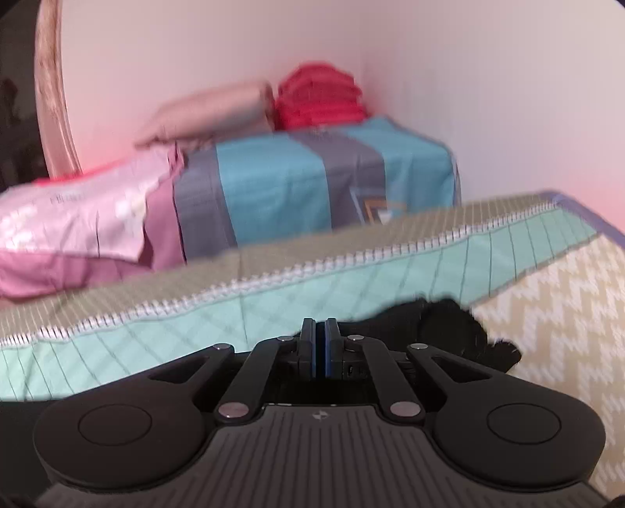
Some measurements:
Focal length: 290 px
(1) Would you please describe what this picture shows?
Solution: A black gripper is in front of a patterned bed cover with a dark, crumpled item on it, while folded pink and red items rest on a blue and grey striped cover near a pale wall.
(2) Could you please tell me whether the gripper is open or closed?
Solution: It looks closed.
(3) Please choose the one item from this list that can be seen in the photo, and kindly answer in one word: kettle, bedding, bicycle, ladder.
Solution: Bedding
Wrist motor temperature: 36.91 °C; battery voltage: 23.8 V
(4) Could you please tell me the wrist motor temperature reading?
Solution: The wrist motor temperature is 36.91 °C.
(5) What's the depth to the wall at 469,78? I need it in meters. Number only.
Solution: 0.614
